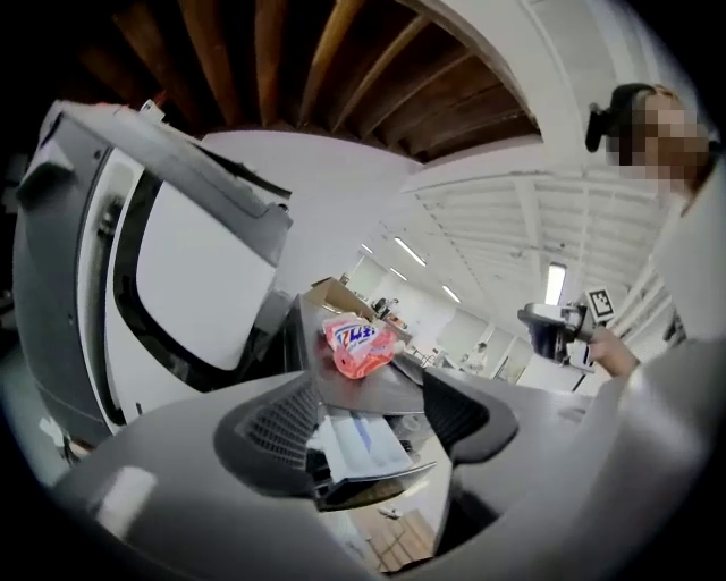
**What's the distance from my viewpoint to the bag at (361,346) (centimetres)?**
39.9 centimetres

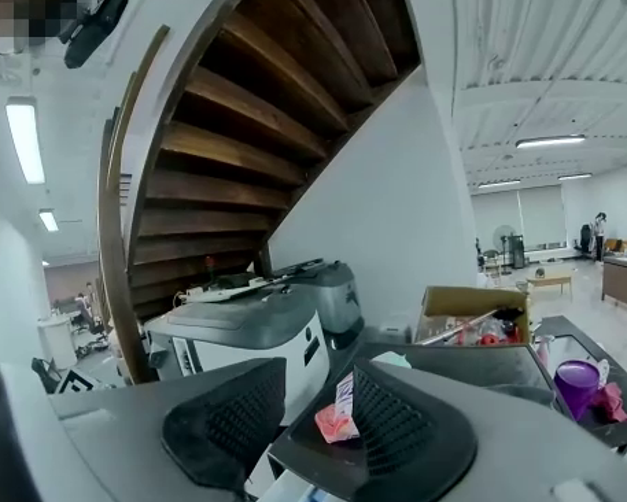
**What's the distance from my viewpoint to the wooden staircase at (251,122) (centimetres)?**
96.5 centimetres

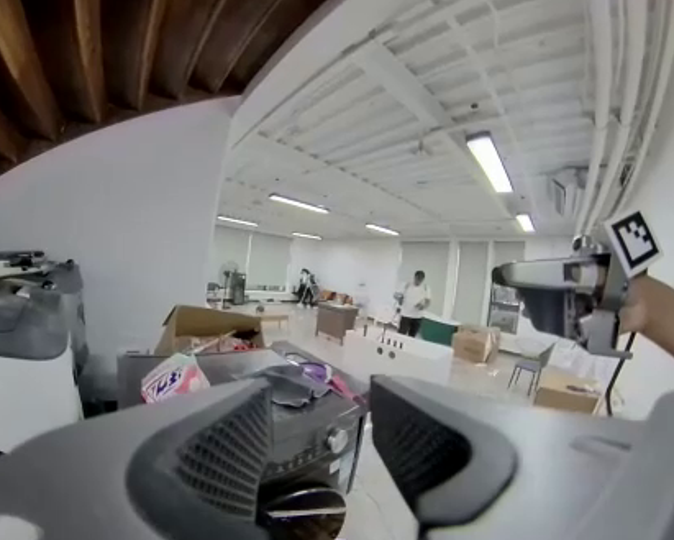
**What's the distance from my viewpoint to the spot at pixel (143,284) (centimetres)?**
133.6 centimetres

